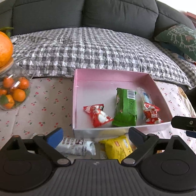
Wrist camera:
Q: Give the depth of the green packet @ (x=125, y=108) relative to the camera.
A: 9.7 inches.
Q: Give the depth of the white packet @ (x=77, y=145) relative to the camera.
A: 7.6 inches.
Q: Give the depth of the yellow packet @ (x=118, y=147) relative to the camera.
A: 7.9 inches.
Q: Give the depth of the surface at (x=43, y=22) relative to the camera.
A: 23.4 inches.
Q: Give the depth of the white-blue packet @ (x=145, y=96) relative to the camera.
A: 12.3 inches.
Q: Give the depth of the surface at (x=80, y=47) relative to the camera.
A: 14.7 inches.
